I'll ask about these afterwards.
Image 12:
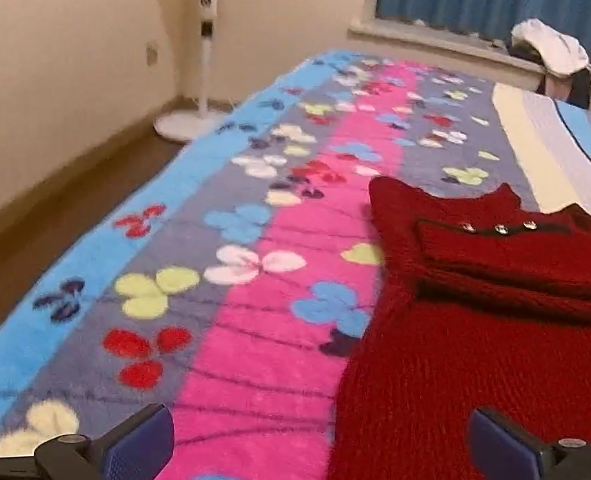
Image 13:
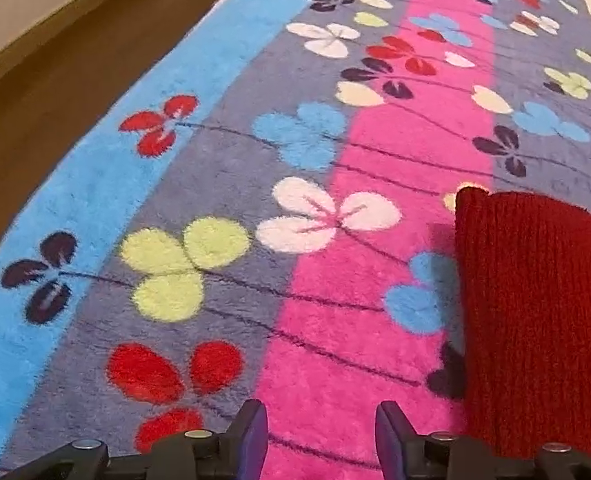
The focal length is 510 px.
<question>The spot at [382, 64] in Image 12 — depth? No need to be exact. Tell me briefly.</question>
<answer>Around 145 centimetres.</answer>
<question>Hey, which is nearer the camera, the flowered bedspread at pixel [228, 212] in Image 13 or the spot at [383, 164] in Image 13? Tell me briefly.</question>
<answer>Looks like the flowered bedspread at pixel [228, 212] in Image 13.</answer>
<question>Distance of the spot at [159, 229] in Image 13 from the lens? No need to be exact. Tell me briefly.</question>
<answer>Its depth is about 27 centimetres.</answer>
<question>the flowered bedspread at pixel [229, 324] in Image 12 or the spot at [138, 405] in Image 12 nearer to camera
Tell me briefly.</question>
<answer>The spot at [138, 405] in Image 12 is the nearer one.</answer>
